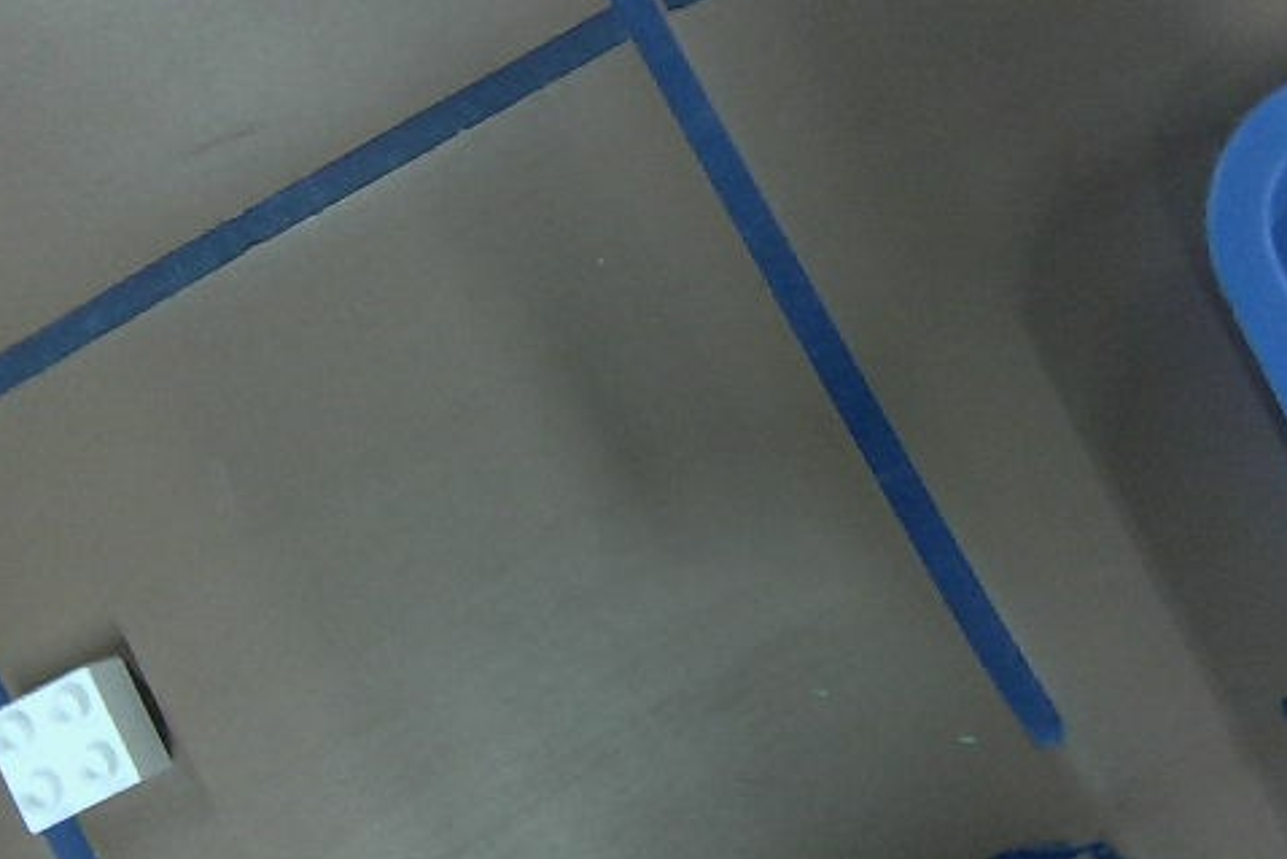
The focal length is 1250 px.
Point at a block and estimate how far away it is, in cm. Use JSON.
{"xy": [79, 741], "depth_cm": 32.2}
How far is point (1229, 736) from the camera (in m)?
0.319
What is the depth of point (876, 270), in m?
0.325
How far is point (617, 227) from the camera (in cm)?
32.9
